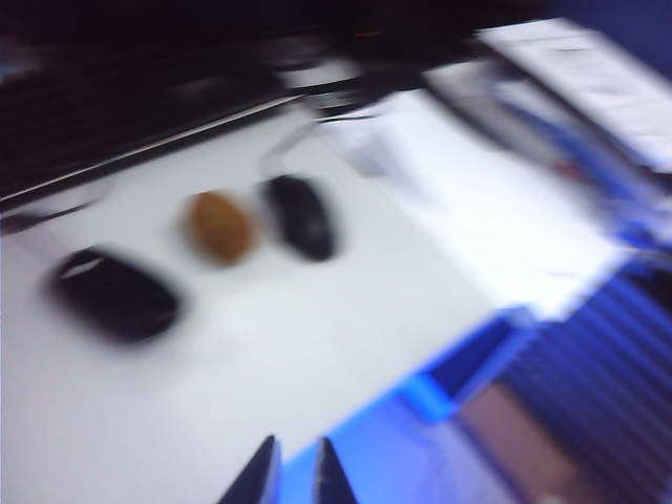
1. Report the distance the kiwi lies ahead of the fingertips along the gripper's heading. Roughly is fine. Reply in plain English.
30 cm along the approach axis.
